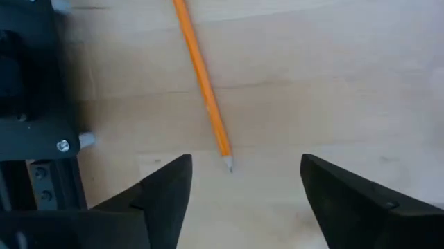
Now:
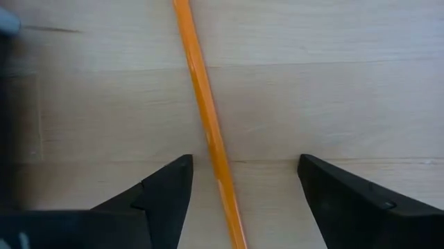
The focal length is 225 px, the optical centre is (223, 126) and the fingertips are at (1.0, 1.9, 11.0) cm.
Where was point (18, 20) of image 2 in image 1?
[68, 4]
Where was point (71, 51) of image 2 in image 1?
[105, 22]
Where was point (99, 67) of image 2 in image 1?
[125, 31]
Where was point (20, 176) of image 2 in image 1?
[84, 108]
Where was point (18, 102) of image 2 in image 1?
[75, 60]
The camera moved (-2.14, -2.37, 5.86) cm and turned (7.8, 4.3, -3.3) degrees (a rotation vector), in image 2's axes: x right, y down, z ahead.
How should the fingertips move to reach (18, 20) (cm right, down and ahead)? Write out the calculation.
Same point in image 1: (68, 4)
Lens distortion: small
Without the rotation = (68, 4) rotated by (-7.8, -4.3, 3.3) degrees = (60, 27)
Parallax in x = 60 - 18 = 42 px
Pixels from centre = 60 - 223 = -163 px
Depth = (focal length · move right - pixels from centre · move ahead) / parallax = (225 · (-2.14) - (-163) · 5.86) / 42 = (-481.5 - (-955.18)) / 42 = 473.68 / 42 = 11.3 cm
Right of the camera = (x - centre x) · depth / focal length = (18 - 223) · 11.3 / 225 = -10.3 cm
Down from the camera = (y - centre y) · depth / focal length = (20 - 126) · 11.3 / 225 = -5.3 cm
From the fingertips = (right, down, depth) - fingertips = (-10.3, -5.3, 11.3) - (1.0, 1.9, 11.0) = (-11.3, -7.2, 0.3) cm
Between the fingers? no
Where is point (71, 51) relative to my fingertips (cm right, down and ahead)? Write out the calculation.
Same point in image 1: (105, 22)
Lens distortion: small
Without the rotation = (105, 22) rotated by (-7.8, -4.3, 3.3) degrees = (95, 47)
Parallax in x = 95 - 71 = 24 px
Pixels from centre = 95 - 223 = -128 px
Depth = (focal length · move right - pixels from centre · move ahead) / parallax = (225 · (-2.14) - (-128) · 5.86) / 24 = (-481.5 - (-750.08)) / 24 = 268.58 / 24 = 11.2 cm
Right of the camera = (x - centre x) · depth / focal length = (71 - 223) · 11.2 / 225 = -7.6 cm
Down from the camera = (y - centre y) · depth / focal length = (51 - 126) · 11.2 / 225 = -3.7 cm
From the fingertips = (right, down, depth) - fingertips = (-7.6, -3.7, 11.2) - (1.0, 1.9, 11.0) = (-8.6, -5.6, 0.2) cm
Between the fingers? no
